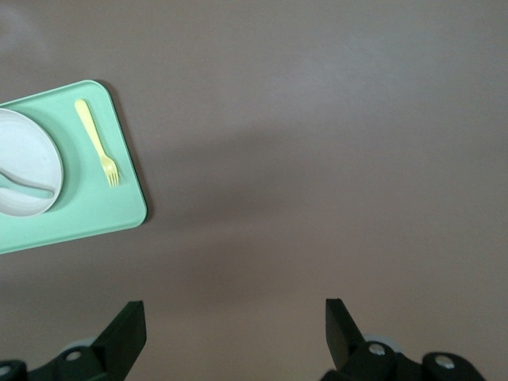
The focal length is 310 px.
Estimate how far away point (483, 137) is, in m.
0.476
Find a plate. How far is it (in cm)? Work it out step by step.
Pixel: (30, 160)
Edges: (31, 119), (31, 216)
Size in the image = 216 - 119 = 97 px
Physical size ≈ 17.8 cm
Depth = focal length * physical size / size in the image = 310 * 17.8 / 97 = 56.9 cm
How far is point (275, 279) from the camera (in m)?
0.575
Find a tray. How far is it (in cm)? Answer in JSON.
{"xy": [89, 208], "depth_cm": 57.2}
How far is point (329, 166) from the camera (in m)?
0.513
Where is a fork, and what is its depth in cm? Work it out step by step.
Pixel: (108, 164)
Edges: (78, 99), (117, 185)
Size in the image = sqrt((117 - 78)^2 + (185 - 99)^2) = 94 px
Physical size ≈ 15.9 cm
Depth = focal length * physical size / size in the image = 310 * 15.9 / 94 = 52.4 cm
